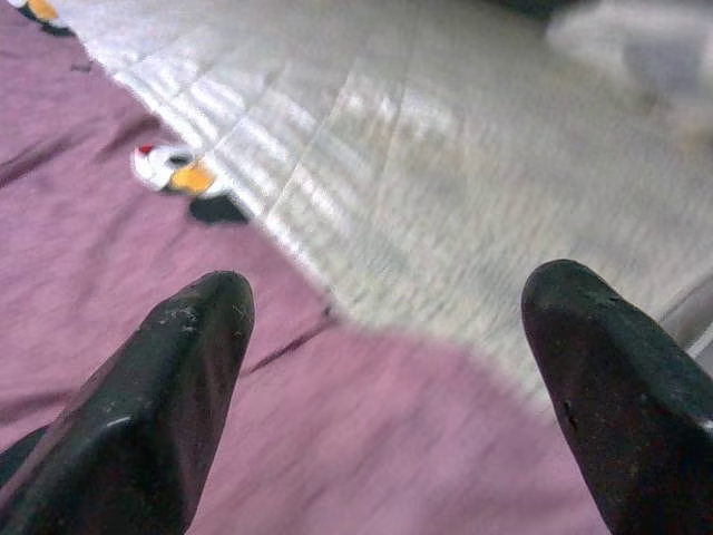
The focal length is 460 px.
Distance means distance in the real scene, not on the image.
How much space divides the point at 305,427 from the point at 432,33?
39.93 inches

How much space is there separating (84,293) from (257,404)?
0.441ft

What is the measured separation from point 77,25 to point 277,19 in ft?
1.192

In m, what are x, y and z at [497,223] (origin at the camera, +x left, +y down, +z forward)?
(-0.138, -0.043, 0.459)

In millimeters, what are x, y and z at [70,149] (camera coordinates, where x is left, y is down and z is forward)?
(244, -98, 379)

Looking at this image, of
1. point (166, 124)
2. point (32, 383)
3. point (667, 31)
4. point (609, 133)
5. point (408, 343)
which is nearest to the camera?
point (32, 383)

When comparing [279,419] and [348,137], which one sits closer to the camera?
[279,419]

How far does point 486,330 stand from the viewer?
34.1 cm

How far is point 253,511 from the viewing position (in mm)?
189

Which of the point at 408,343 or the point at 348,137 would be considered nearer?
the point at 408,343

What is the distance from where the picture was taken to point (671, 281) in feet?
1.429

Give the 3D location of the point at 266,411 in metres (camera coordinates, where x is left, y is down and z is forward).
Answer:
(0.047, 0.073, 0.228)

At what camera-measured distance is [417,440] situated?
0.731 ft

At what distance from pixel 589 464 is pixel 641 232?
1.657 ft

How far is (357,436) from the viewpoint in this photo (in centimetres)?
22.1

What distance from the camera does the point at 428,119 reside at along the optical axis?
63.3 centimetres

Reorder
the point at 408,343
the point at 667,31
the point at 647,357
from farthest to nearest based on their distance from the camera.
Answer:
the point at 667,31 > the point at 408,343 > the point at 647,357

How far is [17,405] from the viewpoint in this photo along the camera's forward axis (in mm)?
215

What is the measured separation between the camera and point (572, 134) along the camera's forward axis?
2.268 feet

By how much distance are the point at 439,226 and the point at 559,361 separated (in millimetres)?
355

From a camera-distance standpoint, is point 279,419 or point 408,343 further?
point 408,343

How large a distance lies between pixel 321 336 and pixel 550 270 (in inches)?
7.69

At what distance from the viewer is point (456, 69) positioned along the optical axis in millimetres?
846
